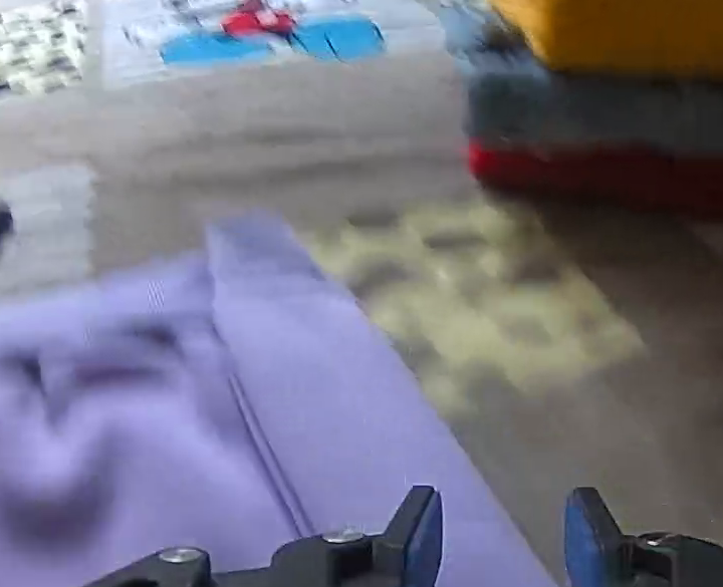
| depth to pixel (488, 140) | 360 millimeters |
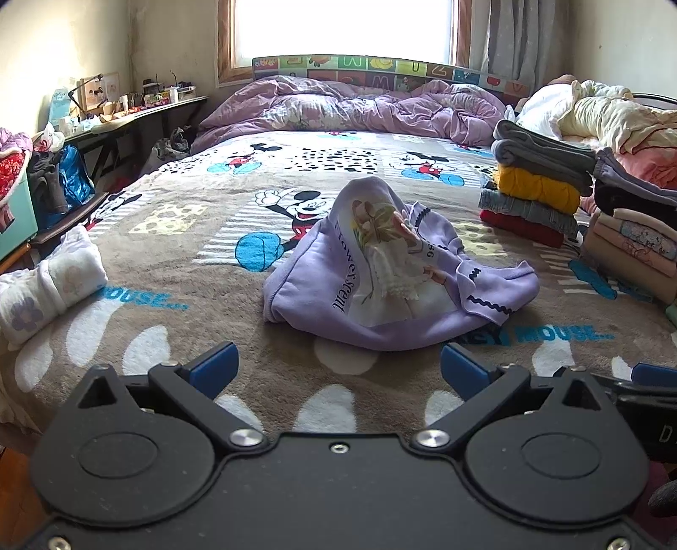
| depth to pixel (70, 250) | 366 millimeters |
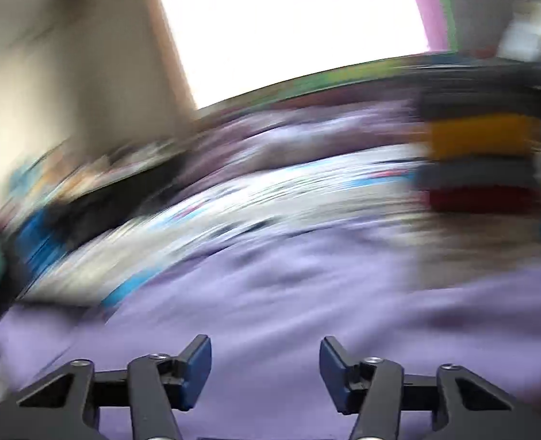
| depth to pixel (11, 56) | 1664 millimeters |
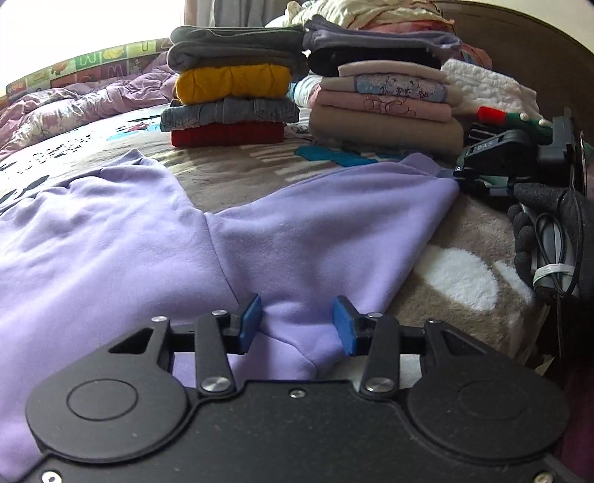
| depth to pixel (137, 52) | 1151 millimeters |
